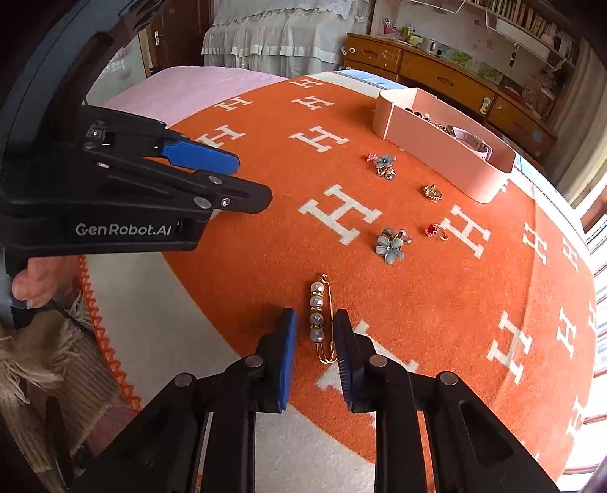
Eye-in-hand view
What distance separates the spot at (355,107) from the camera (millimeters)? 283mm
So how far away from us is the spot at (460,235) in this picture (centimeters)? 17.0cm
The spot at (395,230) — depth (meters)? 0.167m
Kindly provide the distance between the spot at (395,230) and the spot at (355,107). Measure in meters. 0.232m
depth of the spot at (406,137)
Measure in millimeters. 215mm
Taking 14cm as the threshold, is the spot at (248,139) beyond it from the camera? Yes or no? yes
